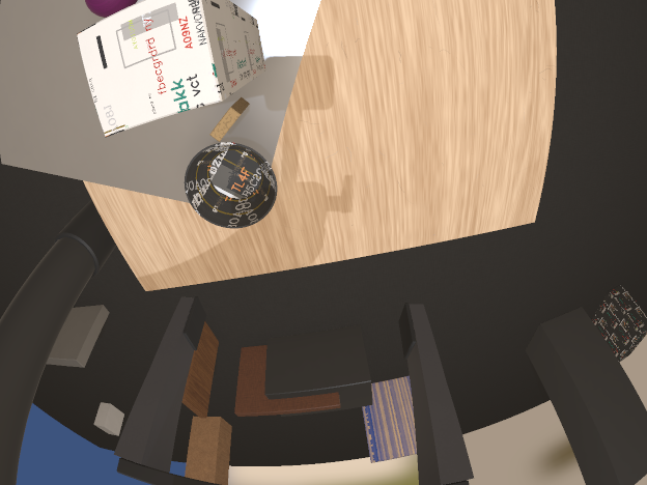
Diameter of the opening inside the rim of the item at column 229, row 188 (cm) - 9.4 centimetres
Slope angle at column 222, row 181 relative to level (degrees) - 0°
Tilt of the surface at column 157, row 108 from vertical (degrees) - 90°
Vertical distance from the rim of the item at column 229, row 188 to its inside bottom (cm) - 3.4 centimetres
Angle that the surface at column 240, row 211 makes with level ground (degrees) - 61°
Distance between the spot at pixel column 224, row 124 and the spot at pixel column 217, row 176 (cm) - 9.0 centimetres
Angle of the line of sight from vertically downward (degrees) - 36°
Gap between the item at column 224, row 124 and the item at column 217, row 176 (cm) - 0.5 centimetres
